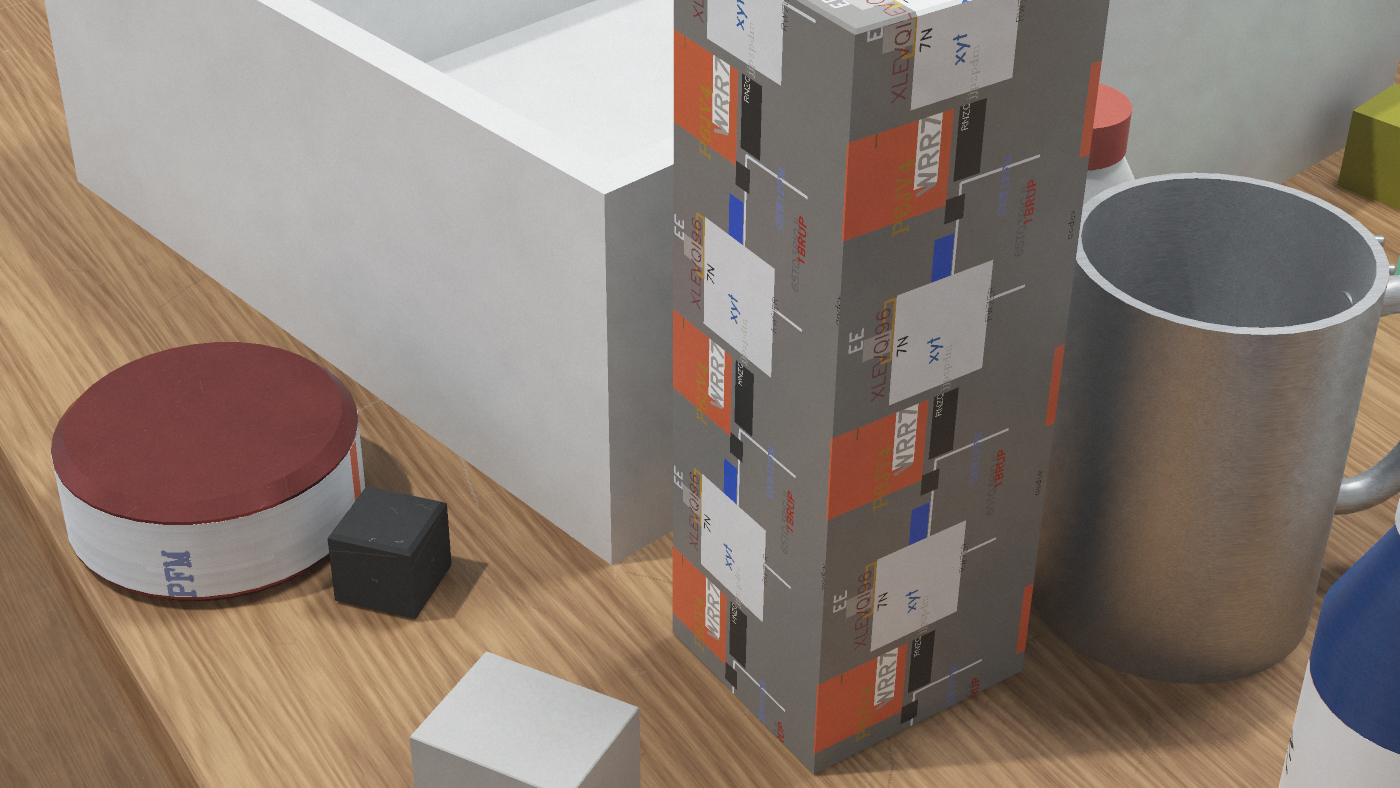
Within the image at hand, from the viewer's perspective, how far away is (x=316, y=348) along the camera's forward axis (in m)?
0.676

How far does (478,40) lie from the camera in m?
0.860

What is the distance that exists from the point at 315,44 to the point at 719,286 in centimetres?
18.0

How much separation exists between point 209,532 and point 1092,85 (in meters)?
0.262

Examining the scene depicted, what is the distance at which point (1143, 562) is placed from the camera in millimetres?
534

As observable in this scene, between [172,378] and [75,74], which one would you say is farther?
[75,74]

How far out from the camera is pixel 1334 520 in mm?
610

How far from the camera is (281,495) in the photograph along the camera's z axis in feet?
1.847

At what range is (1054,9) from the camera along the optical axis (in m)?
0.436

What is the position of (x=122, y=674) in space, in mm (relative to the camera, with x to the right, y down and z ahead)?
(-158, 77, 570)

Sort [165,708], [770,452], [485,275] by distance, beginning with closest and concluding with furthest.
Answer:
[770,452] < [165,708] < [485,275]

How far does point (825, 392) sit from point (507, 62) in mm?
423

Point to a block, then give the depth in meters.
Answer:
[390, 552], 0.557 meters

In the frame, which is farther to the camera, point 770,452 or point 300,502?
point 300,502

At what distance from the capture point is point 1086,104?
1.499ft

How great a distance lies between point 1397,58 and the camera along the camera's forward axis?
79.8 centimetres

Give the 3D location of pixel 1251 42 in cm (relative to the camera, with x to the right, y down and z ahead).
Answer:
(18.9, -12.0, 71.4)

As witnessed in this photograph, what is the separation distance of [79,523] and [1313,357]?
0.327 metres
